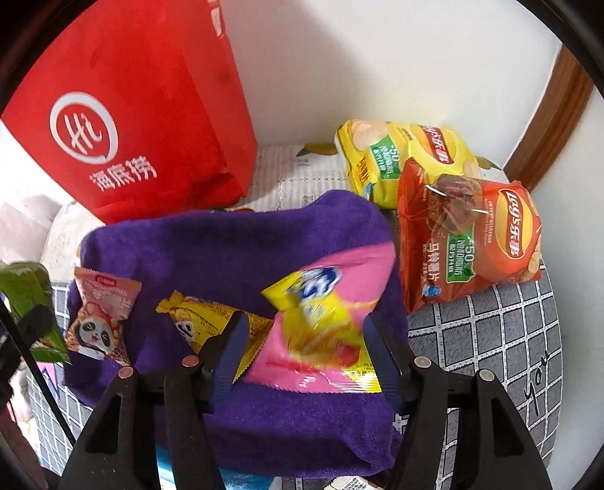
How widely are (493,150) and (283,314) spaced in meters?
0.44

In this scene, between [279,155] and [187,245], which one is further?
[279,155]

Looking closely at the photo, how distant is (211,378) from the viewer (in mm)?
66

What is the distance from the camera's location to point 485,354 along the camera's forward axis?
0.16 m

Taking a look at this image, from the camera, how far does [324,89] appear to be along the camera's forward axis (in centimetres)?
21.8

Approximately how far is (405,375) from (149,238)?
0.804 feet

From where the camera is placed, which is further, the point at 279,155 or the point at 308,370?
the point at 279,155

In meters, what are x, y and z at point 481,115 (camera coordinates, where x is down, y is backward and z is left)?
(-0.212, -0.224, -0.262)

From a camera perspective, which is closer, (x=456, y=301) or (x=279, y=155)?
(x=456, y=301)

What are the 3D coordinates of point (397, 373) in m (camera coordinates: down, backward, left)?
(0.040, -0.068, -0.031)

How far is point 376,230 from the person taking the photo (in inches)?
6.72

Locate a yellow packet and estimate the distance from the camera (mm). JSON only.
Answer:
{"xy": [211, 320], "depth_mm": 135}

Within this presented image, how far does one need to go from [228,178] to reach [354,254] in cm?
13.1

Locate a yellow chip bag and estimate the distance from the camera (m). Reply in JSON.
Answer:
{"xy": [400, 158], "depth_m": 0.190}

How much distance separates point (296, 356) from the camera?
0.13 meters

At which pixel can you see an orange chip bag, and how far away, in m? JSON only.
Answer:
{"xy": [472, 241], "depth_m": 0.153}

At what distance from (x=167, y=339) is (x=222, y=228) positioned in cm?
11.8

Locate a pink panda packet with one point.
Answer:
(100,317)

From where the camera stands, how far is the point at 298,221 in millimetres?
191

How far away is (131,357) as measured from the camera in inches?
6.74

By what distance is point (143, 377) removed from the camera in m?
0.06

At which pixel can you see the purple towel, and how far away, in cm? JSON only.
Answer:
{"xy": [227, 245], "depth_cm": 20.3}
